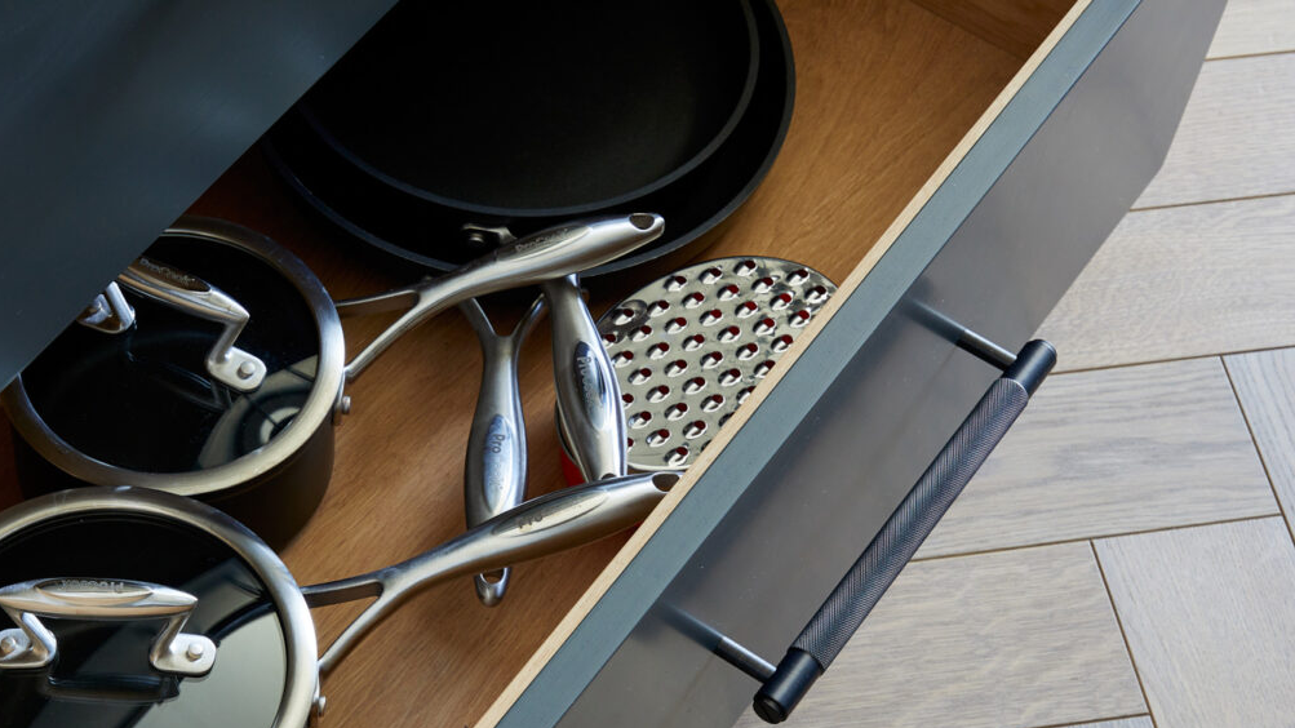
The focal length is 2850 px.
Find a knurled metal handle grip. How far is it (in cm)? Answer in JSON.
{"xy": [903, 535], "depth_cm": 121.2}
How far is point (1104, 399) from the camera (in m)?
1.73
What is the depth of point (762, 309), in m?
1.37
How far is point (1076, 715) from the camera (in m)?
1.62
